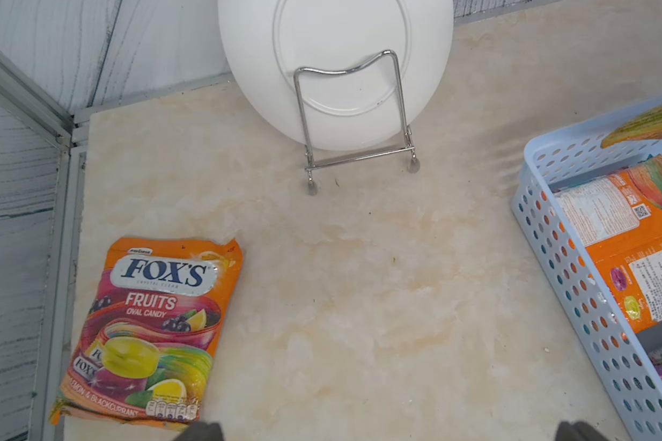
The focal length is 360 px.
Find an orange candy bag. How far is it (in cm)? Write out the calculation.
Position in the image: (137, 373)
Edge pixels: (87, 316), (214, 351)
Apparent size = sqrt((214 - 87)^2 + (351 - 316)^2) = 132 px
Real size ≈ 11.8 cm
Depth = focal length * real size / apparent size = 360 * 11.8 / 132 = 32.2 cm
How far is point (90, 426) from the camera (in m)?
0.30
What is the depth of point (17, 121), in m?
0.41
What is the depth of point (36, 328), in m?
0.38
